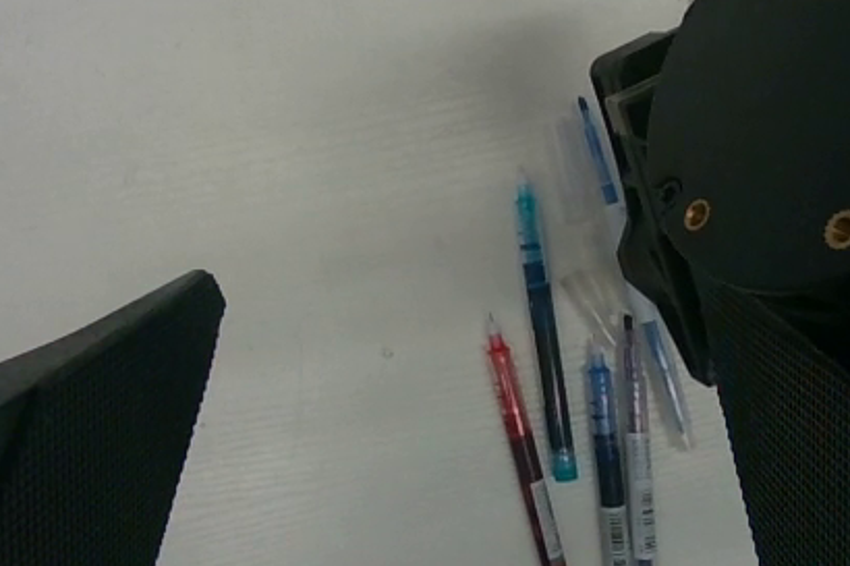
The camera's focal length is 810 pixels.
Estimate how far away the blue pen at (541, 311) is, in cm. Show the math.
Physical size ≈ 12.1 cm
Opposite edges: (521, 173), (566, 480)
Size in pixels = sqrt((566 - 521)^2 + (480 - 173)^2) = 310 px
Depth = focal length * physical size / size in pixels = 810 * 12.1 / 310 = 31.6 cm
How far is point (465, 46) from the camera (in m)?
0.326
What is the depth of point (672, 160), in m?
0.103
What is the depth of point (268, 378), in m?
0.310
